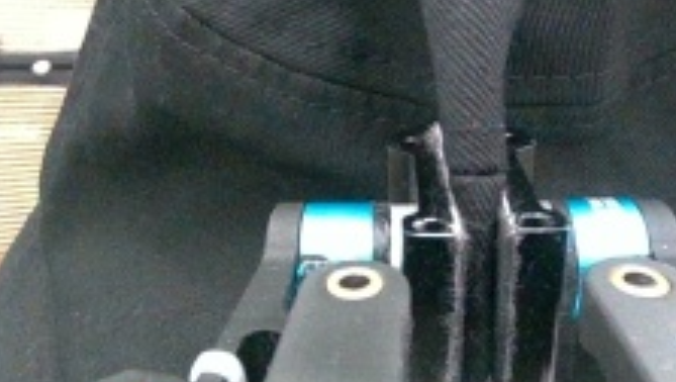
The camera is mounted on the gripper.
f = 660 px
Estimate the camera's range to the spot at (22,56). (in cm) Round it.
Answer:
88 cm
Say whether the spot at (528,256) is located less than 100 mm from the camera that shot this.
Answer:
Yes
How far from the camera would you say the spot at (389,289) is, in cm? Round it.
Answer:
7 cm
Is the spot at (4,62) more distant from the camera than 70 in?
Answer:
No
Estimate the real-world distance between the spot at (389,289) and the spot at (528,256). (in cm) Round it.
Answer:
2 cm
